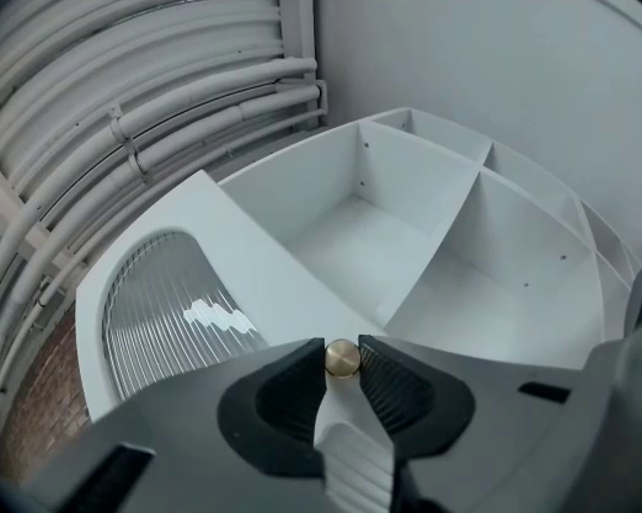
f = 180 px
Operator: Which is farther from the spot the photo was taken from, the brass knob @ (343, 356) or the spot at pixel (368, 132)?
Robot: The spot at pixel (368, 132).
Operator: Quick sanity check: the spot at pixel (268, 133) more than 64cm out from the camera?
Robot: Yes.
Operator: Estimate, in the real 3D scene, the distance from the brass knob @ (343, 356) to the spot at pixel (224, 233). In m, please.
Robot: Approx. 0.152m.
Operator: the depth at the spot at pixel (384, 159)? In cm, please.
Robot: Approx. 43.1cm.
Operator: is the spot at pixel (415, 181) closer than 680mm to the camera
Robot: Yes.
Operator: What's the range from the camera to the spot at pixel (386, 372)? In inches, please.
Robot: Approx. 3.0in.
